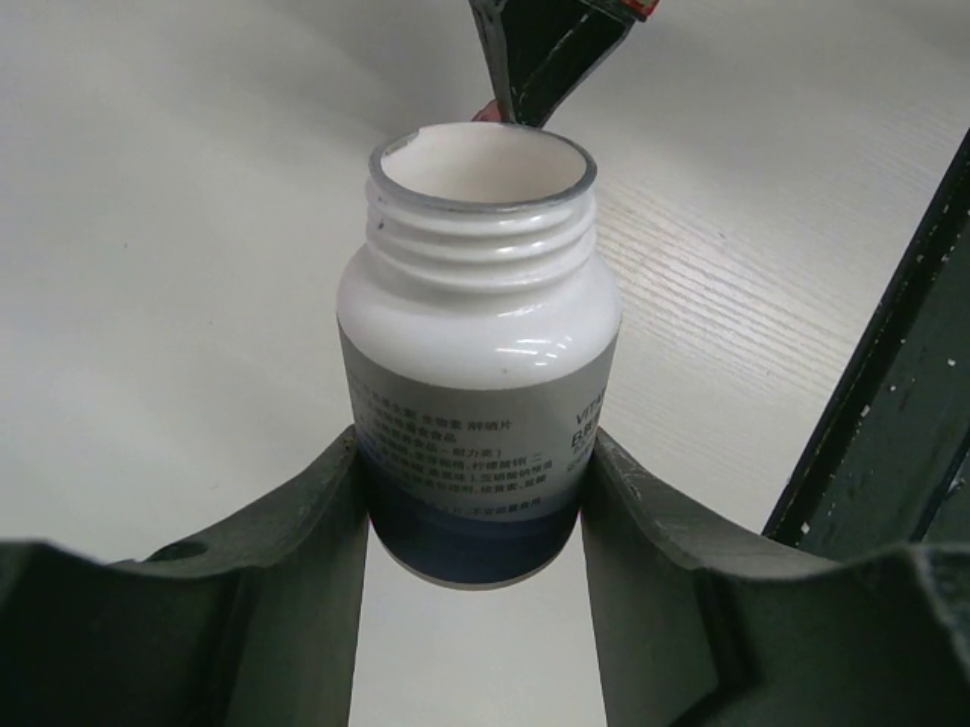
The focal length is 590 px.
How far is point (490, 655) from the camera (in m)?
0.338
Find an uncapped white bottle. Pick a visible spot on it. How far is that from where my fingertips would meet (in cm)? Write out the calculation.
Where the fingertips would meet: pixel (482, 438), depth ≈ 14.9 cm
Uncapped white bottle: pixel (476, 349), depth ≈ 9.0 cm
Ahead = object depth − fingertip depth = 9.0 − 14.9 = -5.9 cm
Right of the fingertips ≈ 0.0 cm
Down from the fingertips ≈ -2.1 cm
Straight-line distance = √(ahead² + right² + down²) = √((-5.9)² + 0.0² + (-2.1)²) = 6.3 cm
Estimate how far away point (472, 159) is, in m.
0.107
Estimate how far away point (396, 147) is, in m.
0.099
